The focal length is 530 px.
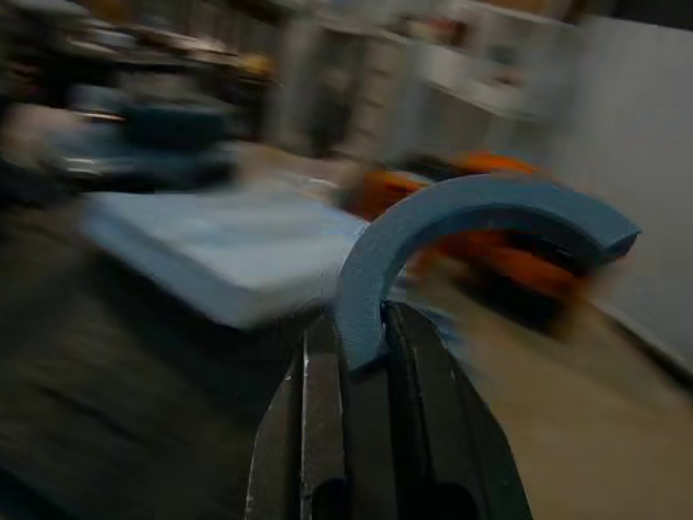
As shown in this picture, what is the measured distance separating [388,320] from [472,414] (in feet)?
0.085

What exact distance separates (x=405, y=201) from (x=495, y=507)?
0.064 metres

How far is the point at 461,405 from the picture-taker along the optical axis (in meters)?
0.077

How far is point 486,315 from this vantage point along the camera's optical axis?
0.401 meters

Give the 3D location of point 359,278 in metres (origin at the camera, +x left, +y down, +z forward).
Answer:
(-0.003, 0.004, 0.106)

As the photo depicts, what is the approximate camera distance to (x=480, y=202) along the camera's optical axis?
0.357 ft

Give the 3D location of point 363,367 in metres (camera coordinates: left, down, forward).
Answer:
(-0.003, 0.019, 0.093)

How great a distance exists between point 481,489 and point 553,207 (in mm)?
62

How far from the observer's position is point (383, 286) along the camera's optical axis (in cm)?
10.5

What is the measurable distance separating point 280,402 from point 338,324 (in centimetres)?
2.3

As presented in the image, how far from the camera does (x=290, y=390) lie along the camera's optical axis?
0.082 meters

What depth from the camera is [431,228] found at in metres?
0.109

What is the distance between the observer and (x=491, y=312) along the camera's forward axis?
1.336 ft

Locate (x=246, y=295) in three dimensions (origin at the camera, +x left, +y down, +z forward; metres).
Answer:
(0.041, 0.014, 0.216)

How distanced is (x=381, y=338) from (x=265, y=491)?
3.6 cm

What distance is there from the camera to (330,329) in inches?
3.76

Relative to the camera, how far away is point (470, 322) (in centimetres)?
38.7

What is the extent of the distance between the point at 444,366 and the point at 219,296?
154 millimetres
